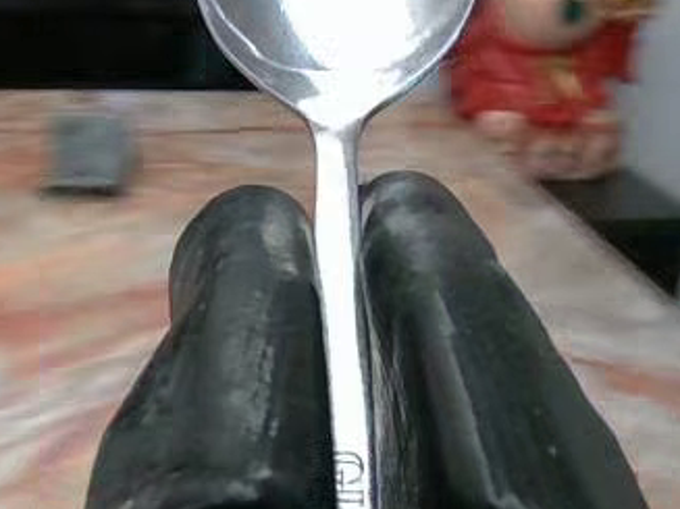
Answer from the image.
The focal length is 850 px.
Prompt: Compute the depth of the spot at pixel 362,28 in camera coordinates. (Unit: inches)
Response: 4.8 inches

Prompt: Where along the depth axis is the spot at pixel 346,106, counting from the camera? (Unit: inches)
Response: 4.6 inches

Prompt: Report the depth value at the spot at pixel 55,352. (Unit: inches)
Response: 16.1 inches

